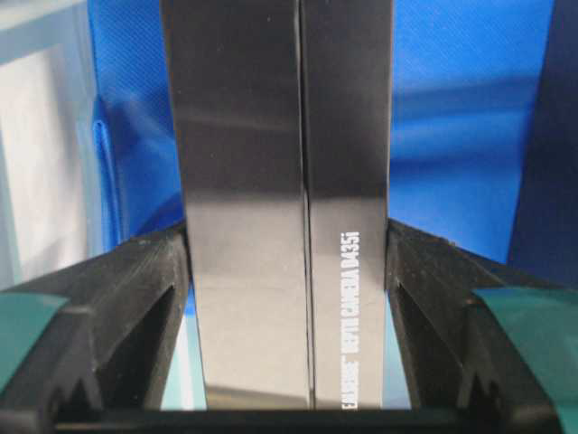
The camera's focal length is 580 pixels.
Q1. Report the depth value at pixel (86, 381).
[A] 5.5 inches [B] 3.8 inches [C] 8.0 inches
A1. [B]

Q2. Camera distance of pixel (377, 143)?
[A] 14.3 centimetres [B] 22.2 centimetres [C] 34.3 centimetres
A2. [A]

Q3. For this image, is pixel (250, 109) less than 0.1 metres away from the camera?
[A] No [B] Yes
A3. [A]

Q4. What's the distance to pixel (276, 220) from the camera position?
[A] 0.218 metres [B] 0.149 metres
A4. [B]

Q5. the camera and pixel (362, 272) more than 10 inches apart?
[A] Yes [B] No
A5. [B]

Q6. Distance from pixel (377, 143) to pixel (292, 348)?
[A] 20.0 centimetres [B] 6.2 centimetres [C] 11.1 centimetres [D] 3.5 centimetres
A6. [B]

